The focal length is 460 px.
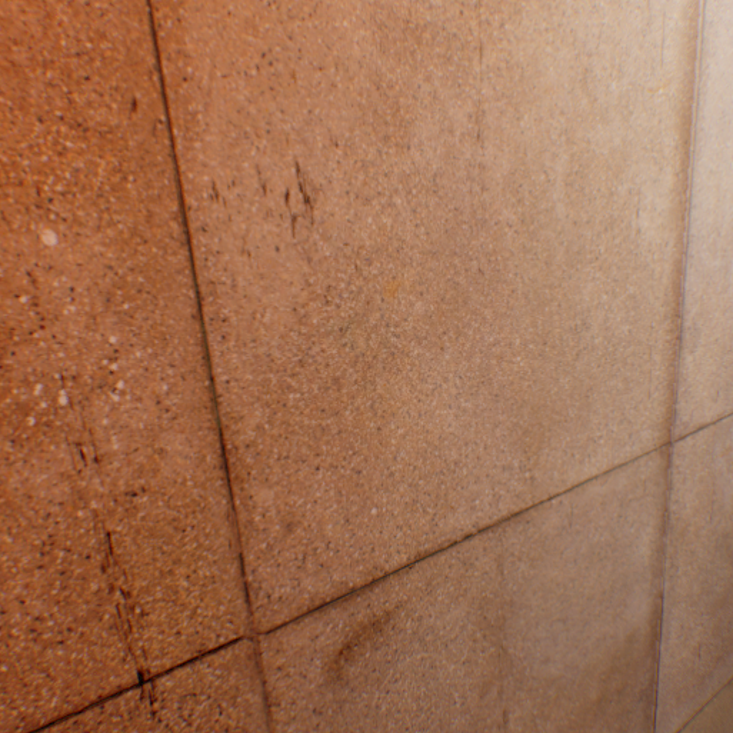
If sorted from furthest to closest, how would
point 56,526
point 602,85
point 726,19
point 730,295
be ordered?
point 730,295, point 726,19, point 602,85, point 56,526

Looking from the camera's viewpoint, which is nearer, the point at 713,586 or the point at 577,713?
the point at 577,713

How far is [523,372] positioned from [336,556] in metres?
0.67

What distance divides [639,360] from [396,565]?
1014 mm

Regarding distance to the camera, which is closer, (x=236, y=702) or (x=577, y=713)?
(x=236, y=702)

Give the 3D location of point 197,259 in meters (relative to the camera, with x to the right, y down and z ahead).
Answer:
(-0.29, -0.19, 0.82)

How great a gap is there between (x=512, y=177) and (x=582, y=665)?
1672 mm

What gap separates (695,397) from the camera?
164 centimetres

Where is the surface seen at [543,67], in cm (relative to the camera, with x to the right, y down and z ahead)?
(43, -73, 106)

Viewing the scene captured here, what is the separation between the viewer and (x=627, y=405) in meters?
1.46

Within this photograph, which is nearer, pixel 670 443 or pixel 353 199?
pixel 353 199

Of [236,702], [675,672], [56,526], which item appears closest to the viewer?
[56,526]

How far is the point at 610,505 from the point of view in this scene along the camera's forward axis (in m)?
1.51

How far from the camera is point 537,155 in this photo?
1103mm

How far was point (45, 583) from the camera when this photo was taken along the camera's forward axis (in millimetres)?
818

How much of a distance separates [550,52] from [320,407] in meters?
1.01

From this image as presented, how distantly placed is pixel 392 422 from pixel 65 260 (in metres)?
0.68

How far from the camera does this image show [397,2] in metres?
0.88

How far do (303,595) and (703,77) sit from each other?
1.87 metres

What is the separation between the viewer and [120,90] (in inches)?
28.6

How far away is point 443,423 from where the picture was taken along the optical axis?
1.13m

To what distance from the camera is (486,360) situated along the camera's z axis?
115cm

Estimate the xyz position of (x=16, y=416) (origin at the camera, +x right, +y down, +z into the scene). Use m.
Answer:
(-0.54, 0.08, 0.76)
